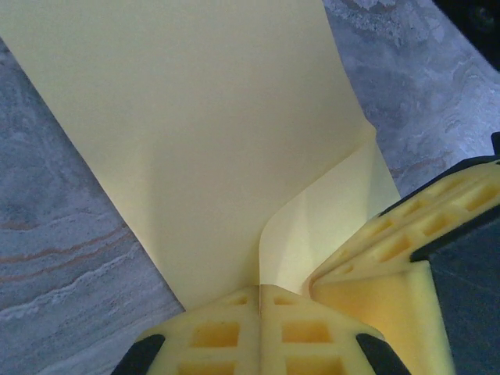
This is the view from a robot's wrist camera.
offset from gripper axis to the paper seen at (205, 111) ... Left 1.6 centimeters; up 5.3 centimeters
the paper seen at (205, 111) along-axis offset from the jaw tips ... 2.3 centimeters
